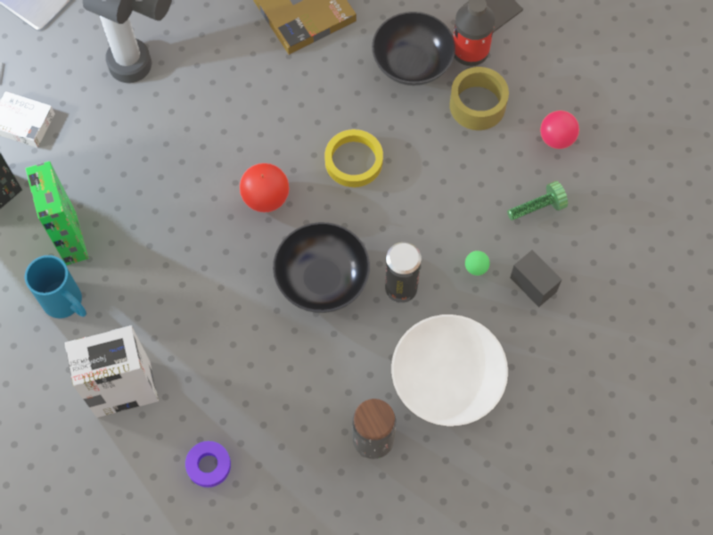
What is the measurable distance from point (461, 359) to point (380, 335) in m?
0.14

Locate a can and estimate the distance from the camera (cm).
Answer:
[402, 272], 187.2 cm

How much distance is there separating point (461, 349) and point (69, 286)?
0.63 metres

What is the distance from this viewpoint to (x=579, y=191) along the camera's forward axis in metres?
2.07

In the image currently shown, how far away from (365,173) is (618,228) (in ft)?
1.42

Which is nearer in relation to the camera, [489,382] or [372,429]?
[372,429]

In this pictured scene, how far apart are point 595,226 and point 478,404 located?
376 millimetres

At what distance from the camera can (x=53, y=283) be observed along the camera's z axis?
2.00 meters

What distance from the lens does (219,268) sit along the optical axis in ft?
6.62

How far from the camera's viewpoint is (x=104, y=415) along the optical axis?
1.92m

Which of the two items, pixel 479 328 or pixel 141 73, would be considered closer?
pixel 479 328

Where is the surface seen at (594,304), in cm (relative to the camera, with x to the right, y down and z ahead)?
(38.6, 6.0, 199.1)

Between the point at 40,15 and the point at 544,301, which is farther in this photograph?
the point at 40,15

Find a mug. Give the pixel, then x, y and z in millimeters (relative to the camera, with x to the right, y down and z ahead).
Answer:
(49, 280), at (-498, 21, 1987)

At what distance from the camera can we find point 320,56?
2.17m

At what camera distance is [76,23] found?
2199 mm

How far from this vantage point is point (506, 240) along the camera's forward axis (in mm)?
2035

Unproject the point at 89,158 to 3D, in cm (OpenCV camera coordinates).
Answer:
(-45.6, -18.7, 209.6)

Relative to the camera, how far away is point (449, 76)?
2155mm
